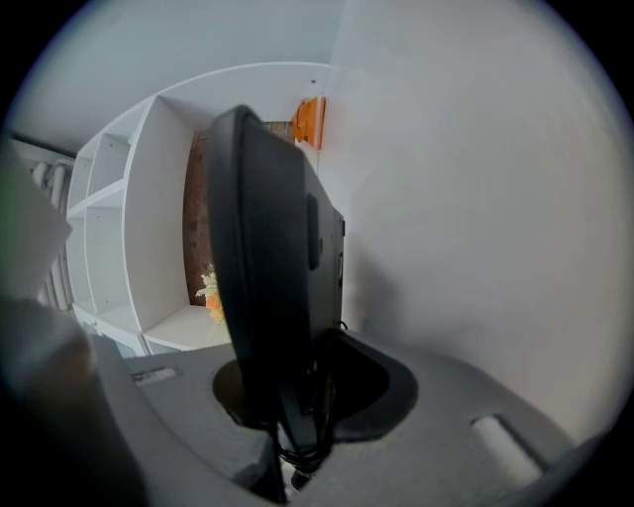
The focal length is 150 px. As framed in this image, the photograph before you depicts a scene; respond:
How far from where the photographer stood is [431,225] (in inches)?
3.53

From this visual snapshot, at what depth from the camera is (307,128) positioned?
343mm

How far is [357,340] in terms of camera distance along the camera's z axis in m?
0.081

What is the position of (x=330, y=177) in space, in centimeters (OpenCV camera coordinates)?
(2.7, -17.3, 30.7)

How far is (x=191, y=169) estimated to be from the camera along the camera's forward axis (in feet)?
1.598

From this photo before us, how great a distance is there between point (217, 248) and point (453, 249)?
0.392 feet

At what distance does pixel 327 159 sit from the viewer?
321mm

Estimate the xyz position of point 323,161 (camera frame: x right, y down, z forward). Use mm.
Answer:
(14, -248, 356)

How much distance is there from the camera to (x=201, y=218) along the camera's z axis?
51.8cm

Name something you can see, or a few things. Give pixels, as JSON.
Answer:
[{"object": "keyboard", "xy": [266, 297]}]

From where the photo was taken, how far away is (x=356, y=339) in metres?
0.083

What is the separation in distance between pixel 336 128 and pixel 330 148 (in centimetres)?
5.0

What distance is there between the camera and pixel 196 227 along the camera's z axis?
0.518m

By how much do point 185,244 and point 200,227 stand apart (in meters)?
0.104
